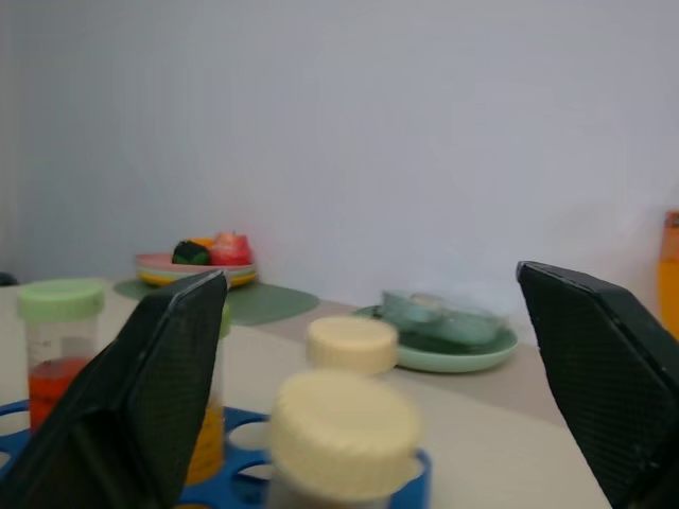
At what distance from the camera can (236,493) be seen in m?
0.17

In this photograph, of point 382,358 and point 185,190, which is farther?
point 185,190

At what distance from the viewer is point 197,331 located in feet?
0.26

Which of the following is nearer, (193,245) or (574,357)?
(574,357)

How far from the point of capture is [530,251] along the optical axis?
0.49 m

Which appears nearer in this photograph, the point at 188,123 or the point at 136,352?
the point at 136,352

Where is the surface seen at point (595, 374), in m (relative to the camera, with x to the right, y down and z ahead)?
(0.044, 0.020, 0.070)

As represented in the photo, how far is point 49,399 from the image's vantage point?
18.6 centimetres

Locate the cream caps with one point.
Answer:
(340, 424)

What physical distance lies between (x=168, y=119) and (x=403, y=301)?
1.990 ft

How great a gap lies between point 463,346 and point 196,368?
400 mm

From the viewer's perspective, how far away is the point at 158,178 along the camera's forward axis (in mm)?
819

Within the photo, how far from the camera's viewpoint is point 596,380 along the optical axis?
0.229 feet

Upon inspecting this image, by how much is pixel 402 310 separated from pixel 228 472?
0.867 ft

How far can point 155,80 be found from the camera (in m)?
0.80

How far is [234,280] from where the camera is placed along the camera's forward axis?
2.287ft

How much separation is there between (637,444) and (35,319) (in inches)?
8.14

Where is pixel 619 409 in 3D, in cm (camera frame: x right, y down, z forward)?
(4.5, 2.4, 6.5)
